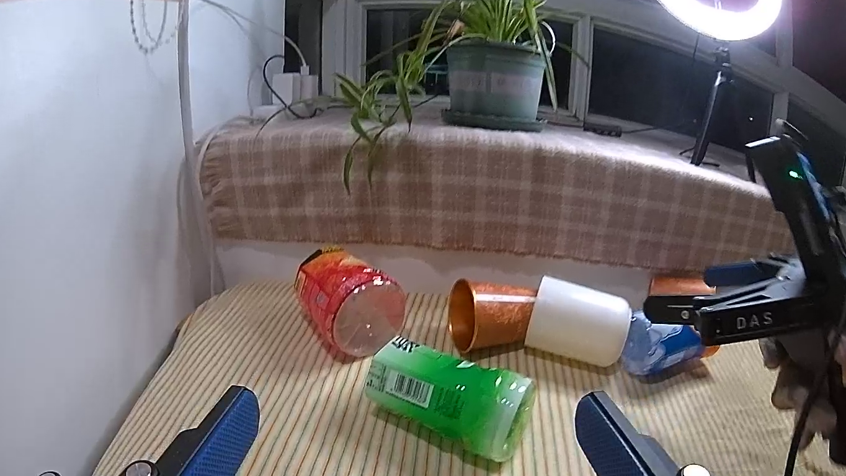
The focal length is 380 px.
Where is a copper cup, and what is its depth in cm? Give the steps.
Position in the image: (486, 315)
Endpoints: (486, 347), (494, 283)
Span in the image = sqrt((494 - 486)^2 + (347 - 283)^2) = 64 px
Actual span ≈ 6.0 cm
Depth = focal length * actual span / span in the image = 380 * 6.0 / 64 = 35.6 cm
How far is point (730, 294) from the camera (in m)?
0.157
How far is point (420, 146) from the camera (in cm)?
38.3
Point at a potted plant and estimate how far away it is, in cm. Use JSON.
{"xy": [490, 35], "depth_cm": 40.3}
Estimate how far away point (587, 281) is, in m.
0.441
